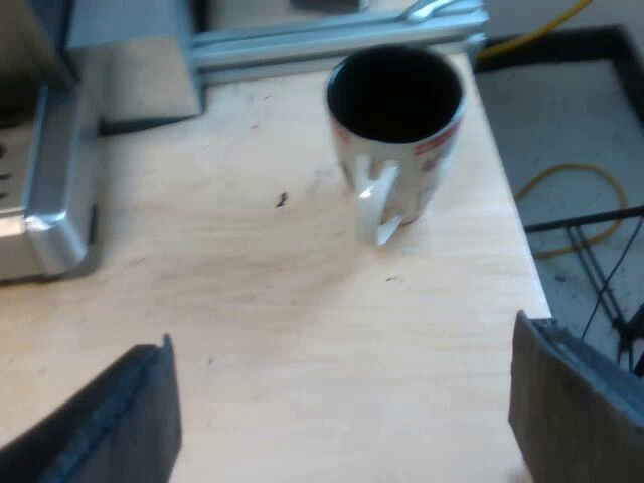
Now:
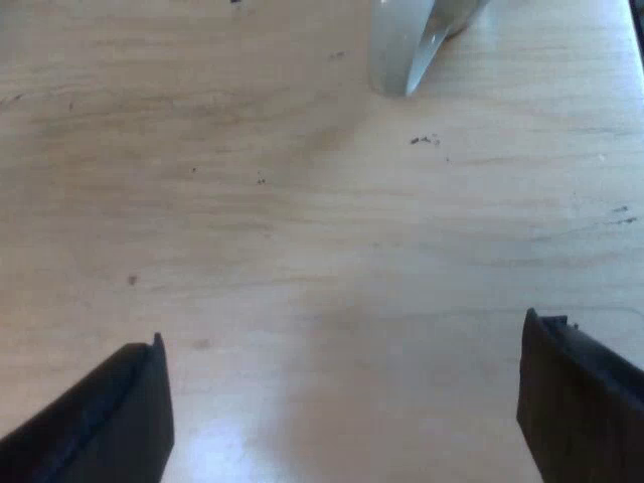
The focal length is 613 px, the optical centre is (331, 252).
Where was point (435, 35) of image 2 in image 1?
[394, 218]
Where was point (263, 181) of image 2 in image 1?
[295, 303]
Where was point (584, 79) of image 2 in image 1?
[488, 246]
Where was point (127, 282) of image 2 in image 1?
[207, 363]
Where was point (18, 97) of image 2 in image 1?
[144, 258]
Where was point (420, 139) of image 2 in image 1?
[391, 278]
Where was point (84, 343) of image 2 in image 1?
hidden
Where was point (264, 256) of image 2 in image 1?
[295, 346]
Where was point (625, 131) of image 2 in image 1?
[515, 273]
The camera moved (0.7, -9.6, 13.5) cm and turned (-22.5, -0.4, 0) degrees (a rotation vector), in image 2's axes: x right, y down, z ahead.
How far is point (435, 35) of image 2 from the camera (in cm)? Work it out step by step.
In image 1: (394, 218)
Lens distortion: small
With the camera's turn undone = (394, 218) rotated by (22.5, 0.4, 0) degrees = (405, -43)
Parallax in y = -43 − 35 = -78 px
Pixels from centre = -43 − 252 = -295 px
Depth = (focal length × move down − pixels from centre × move ahead) ÷ parallax = (613 × (-9.6) − (-295) × 13.5) ÷ (-78) = (-5884.8 − (-3982.5)) ÷ (-78) = -1902.3 ÷ (-78) = 24.4 cm
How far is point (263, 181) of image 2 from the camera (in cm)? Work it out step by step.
In image 1: (295, 303)
Lens distortion: small
With the camera's turn undone = (295, 303) rotated by (22.5, 0.4, 0) degrees = (298, 56)
Parallax in y = 56 − 181 = -125 px
Pixels from centre = 56 − 252 = -196 px
Depth = (focal length × move down − pixels from centre × move ahead) ÷ parallax = (613 × (-9.6) − (-196) × 13.5) ÷ (-125) = (-5884.8 − (-2646)) ÷ (-125) = -3238.8 ÷ (-125) = 25.9 cm
